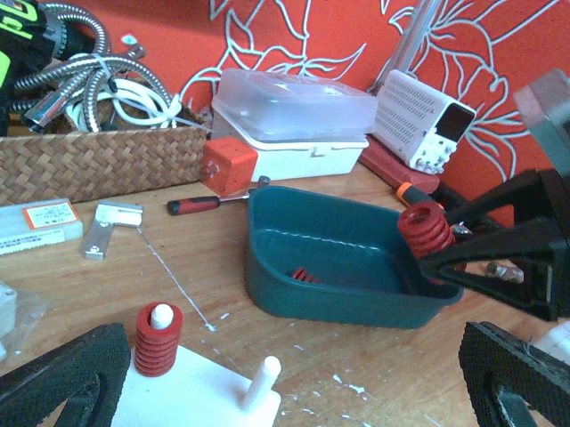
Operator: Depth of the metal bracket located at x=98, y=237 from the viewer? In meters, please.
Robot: Around 0.349 meters.
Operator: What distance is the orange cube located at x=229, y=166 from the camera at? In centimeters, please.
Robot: Around 46.1 centimeters.
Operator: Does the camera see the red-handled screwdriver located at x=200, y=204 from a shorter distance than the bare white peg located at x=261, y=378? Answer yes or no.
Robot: No.
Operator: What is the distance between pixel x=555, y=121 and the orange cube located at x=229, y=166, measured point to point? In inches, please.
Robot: Around 14.5 inches.
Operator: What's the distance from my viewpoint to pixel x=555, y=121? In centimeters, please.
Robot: Around 15.2 centimeters.
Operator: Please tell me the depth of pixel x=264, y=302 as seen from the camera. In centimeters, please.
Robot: Around 33.7 centimeters.
